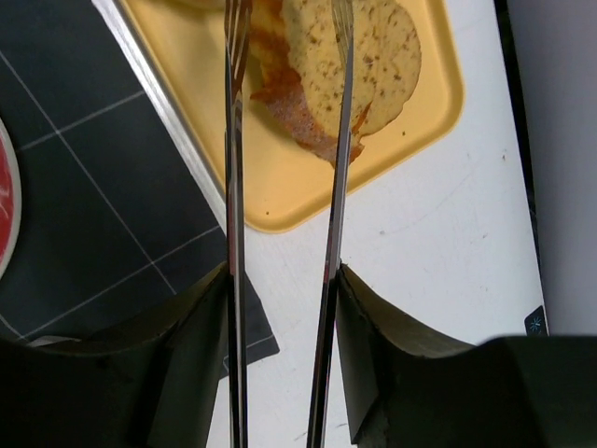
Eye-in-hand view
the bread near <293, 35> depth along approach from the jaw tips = 13.1 cm
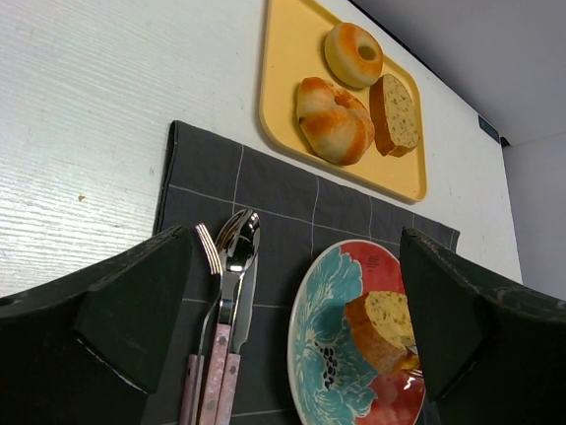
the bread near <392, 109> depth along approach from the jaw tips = 34.7 cm
